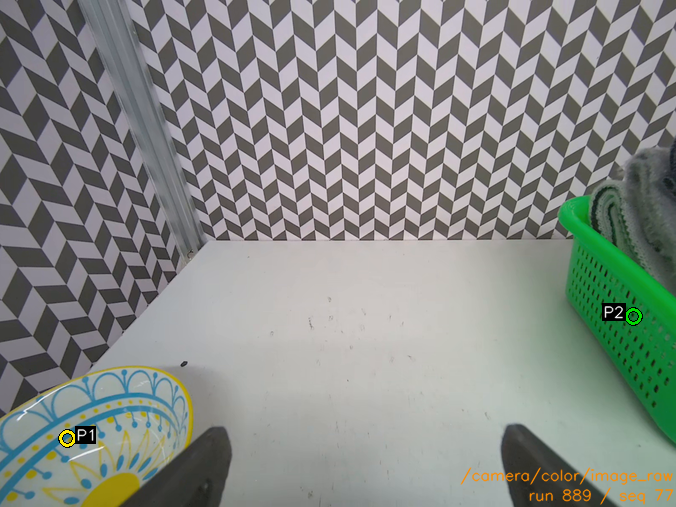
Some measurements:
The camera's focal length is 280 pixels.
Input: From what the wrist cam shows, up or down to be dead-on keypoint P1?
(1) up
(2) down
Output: 2
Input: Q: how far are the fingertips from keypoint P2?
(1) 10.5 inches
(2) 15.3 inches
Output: 1
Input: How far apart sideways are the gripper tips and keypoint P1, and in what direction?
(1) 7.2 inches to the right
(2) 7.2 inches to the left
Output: 2
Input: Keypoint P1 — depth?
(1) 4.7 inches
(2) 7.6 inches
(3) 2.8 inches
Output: 2
